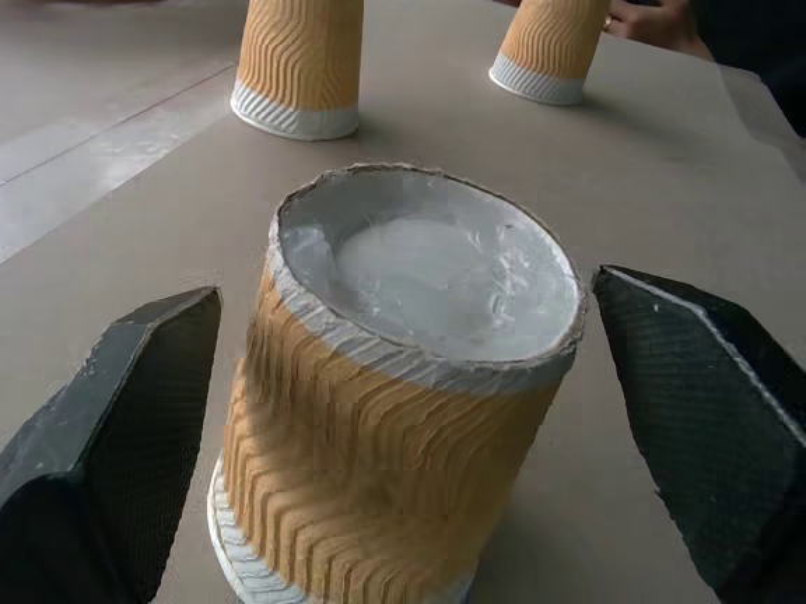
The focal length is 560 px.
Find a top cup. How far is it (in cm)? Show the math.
Pixel: (549, 45)
Endpoints: (515, 17), (597, 43)
Span in pixels = sqrt((597 - 515)^2 + (43 - 17)^2) = 86 px
Physical span ≈ 5.7 cm
Depth = focal length * physical span / span in pixels = 560 * 5.7 / 86 = 37.1 cm
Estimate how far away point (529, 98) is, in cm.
38.7
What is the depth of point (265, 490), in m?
0.098
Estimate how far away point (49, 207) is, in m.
0.208
